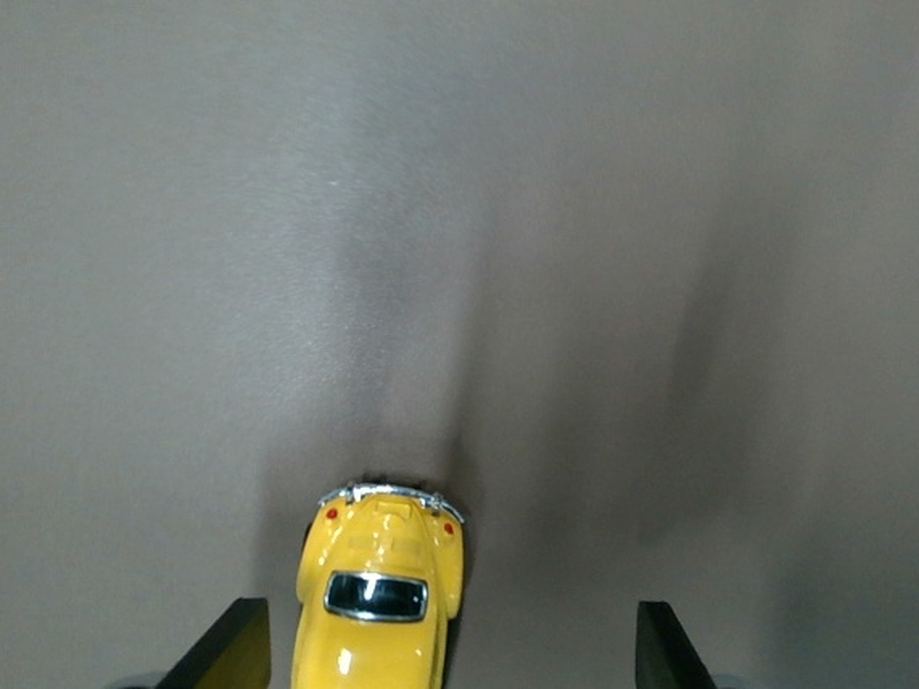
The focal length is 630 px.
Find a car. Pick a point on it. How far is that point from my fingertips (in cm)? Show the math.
Where the fingertips would meet: at (455, 616), depth ≈ 16.4 cm
Car: at (380, 578), depth ≈ 15.8 cm
Ahead = object depth - fingertip depth = 15.8 - 16.4 = -0.6 cm
Right of the fingertips ≈ -1.8 cm
Down from the fingertips ≈ -1.2 cm
Total distance = sqrt(ahead^2 + right^2 + down^2) = sqrt((-0.6)^2 + (-1.8)^2 + (-1.2)^2) = 2.2 cm
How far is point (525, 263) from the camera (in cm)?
17.8
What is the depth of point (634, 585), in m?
0.198
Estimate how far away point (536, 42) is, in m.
0.168
